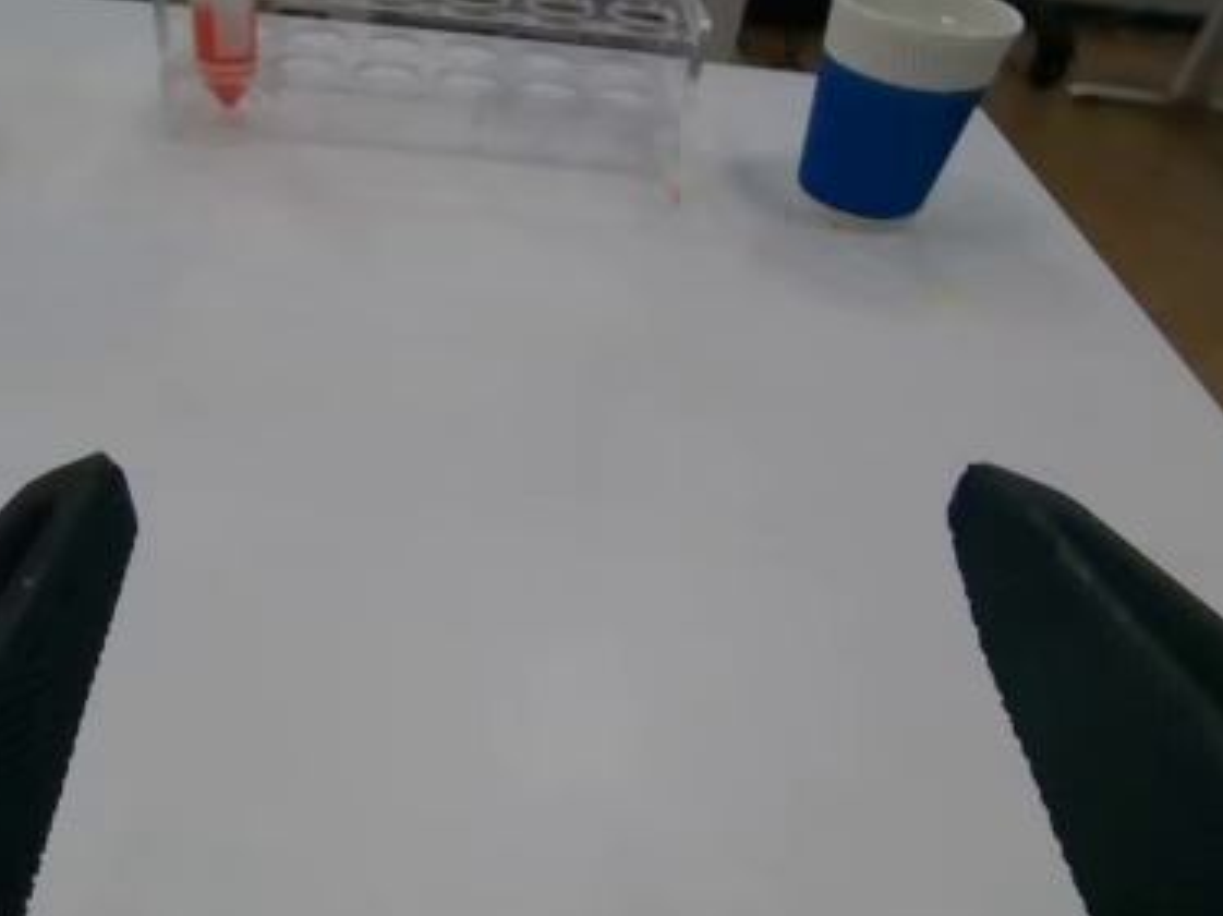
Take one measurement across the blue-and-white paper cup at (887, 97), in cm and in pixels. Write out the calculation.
Physical size ≈ 6.3 cm
Endpoints: (819, 84), (969, 114)
Apparent size = √((969 − 819)² + (114 − 84)²) = 153 px
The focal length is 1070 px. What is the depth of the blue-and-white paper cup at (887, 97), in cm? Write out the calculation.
Depth = focal length × physical size / apparent size = 1070 × 6.3 / 153 = 44.1 cm
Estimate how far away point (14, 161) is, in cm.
46.3
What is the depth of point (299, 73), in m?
0.48
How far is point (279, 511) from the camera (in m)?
0.32
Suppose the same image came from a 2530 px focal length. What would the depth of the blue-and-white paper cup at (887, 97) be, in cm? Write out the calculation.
Depth = focal length × physical size / apparent size = 2530 × 6.3 / 153 = 104.2 cm
